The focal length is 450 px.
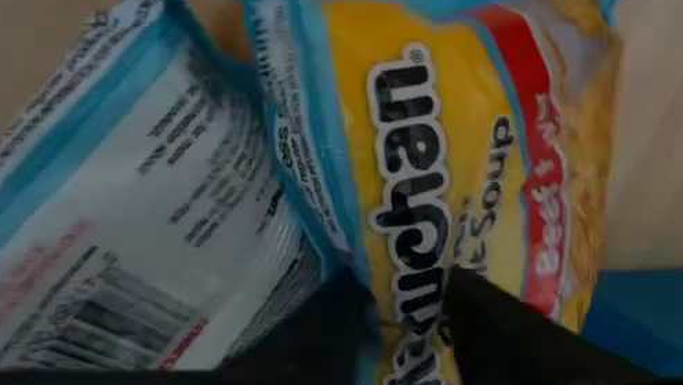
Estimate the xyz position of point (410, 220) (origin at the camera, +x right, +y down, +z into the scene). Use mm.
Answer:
(14, 6, 89)

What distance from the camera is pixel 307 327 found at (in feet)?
0.235

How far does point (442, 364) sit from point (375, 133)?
0.056 metres

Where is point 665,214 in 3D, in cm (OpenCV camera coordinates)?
(16.8, 1.1, 22.0)

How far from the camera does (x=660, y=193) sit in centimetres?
21.1

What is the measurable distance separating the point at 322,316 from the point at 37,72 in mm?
79

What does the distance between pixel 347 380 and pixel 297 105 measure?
51mm

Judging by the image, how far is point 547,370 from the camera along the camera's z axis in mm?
58

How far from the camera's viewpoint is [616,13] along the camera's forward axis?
0.513ft

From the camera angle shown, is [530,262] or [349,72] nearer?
[349,72]

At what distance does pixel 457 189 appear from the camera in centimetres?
9.2

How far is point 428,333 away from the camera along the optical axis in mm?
97

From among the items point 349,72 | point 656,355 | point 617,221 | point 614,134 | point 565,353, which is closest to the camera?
point 565,353

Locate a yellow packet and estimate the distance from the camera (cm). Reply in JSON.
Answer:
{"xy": [456, 180], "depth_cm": 9.1}

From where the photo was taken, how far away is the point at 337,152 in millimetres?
84

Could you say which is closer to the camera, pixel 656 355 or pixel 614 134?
pixel 656 355

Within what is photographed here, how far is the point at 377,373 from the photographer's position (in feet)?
0.315
